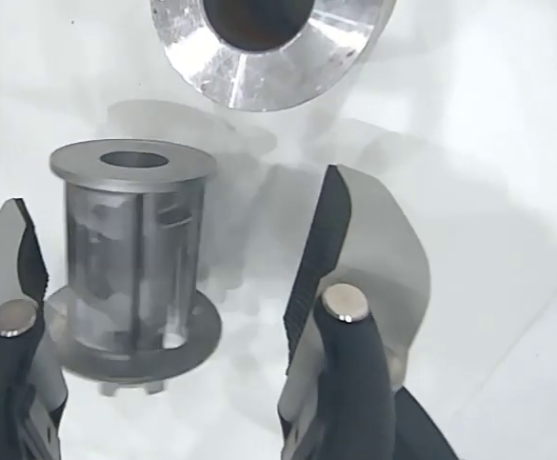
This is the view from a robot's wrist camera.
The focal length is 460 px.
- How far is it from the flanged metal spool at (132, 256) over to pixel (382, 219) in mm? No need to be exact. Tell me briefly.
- It's about 52 mm.
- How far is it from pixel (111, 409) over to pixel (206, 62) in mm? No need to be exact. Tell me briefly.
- It's about 201 mm.
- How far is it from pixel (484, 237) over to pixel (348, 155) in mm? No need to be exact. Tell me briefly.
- It's about 42 mm.
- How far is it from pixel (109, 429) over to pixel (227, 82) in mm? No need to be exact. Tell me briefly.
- It's about 213 mm.
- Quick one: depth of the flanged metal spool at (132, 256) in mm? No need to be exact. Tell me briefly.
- The flanged metal spool at (132, 256) sits about 97 mm away.
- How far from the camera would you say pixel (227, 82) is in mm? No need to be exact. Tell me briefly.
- Looks like 79 mm.
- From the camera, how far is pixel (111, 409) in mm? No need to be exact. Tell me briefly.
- 224 mm from the camera.
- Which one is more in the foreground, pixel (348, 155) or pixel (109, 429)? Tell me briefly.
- Looks like pixel (348, 155).
